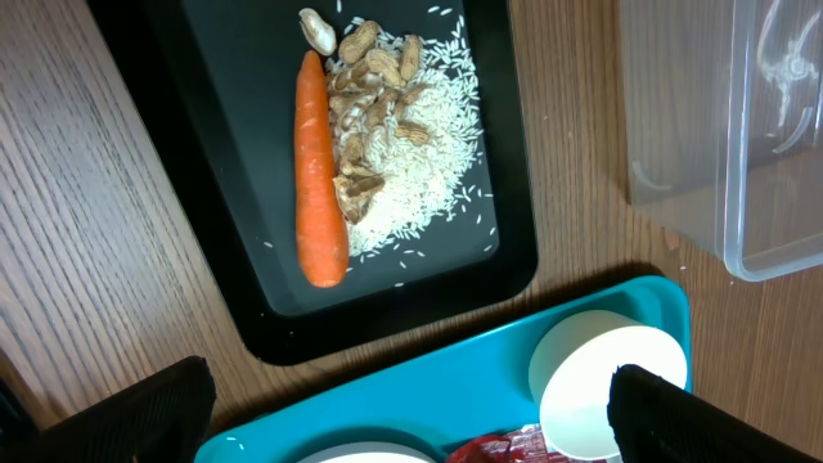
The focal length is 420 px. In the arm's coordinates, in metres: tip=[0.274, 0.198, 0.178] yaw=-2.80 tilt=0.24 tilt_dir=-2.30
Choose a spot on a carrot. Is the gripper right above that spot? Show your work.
Carrot: pixel (322, 225)
Going straight down, the gripper lands at: (352, 200)
Error right in the picture ≈ -0.019 m
Error up in the picture ≈ -0.014 m
Picture right, in the arm's axes = (cos(yaw), sin(yaw)) = (cos(-2.80), sin(-2.80)) = (-0.942, -0.335)
Picture up, in the arm's axes = (-sin(yaw), cos(yaw)) = (0.335, -0.942)
Move = error right × picture right + error up × picture up = -0.019 × (-0.942, -0.335) + (-0.014) × (0.335, -0.942) = (0.013, 0.020) m
New position = tip + move = (0.274, 0.198) + (0.013, 0.020) = (0.287, 0.218) m
Distance to move = √(0.013² + 0.020²) = 0.024 m
Lined up (within 0.02 m)? 0.024 ≥ 0.02, so no
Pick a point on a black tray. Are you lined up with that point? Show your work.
Black tray: pixel (207, 53)
Going straight down, the gripper lands at: (352, 200)
Error right in the picture ≈ -0.074 m
Error up in the picture ≈ 0.079 m
Picture right, in the arm's axes = (cos(yaw), sin(yaw)) = (cos(-2.80), sin(-2.80)) = (-0.942, -0.335)
Picture up, in the arm's axes = (-sin(yaw), cos(yaw)) = (0.335, -0.942)
Move = error right × picture right + error up × picture up = -0.074 × (-0.942, -0.335) + 0.079 × (0.335, -0.942) = (0.096, -0.050) m
New position = tip + move = (0.274, 0.198) + (0.096, -0.050) = (0.370, 0.148) m
Distance to move = √(0.096² + (-0.050)²) = 0.108 m
Lined up (within 0.02 m)? 0.108 ≥ 0.02, so no
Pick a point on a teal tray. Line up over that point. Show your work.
Teal tray: pixel (450, 398)
Going straight down, the gripper lands at: (352, 200)
Error right in the picture ≈ 0.074 m
Error up in the picture ≈ -0.177 m
Picture right, in the arm's axes = (cos(yaw), sin(yaw)) = (cos(-2.80), sin(-2.80)) = (-0.942, -0.335)
Picture up, in the arm's axes = (-sin(yaw), cos(yaw)) = (0.335, -0.942)
Move = error right × picture right + error up × picture up = 0.074 × (-0.942, -0.335) + (-0.177) × (0.335, -0.942) = (-0.129, 0.142) m
New position = tip + move = (0.274, 0.198) + (-0.129, 0.142) = (0.145, 0.340) m
Distance to move = √((-0.129)² + 0.142²) = 0.192 m
Lined up before moving (within 0.02 m)? 0.192 ≥ 0.02, so no
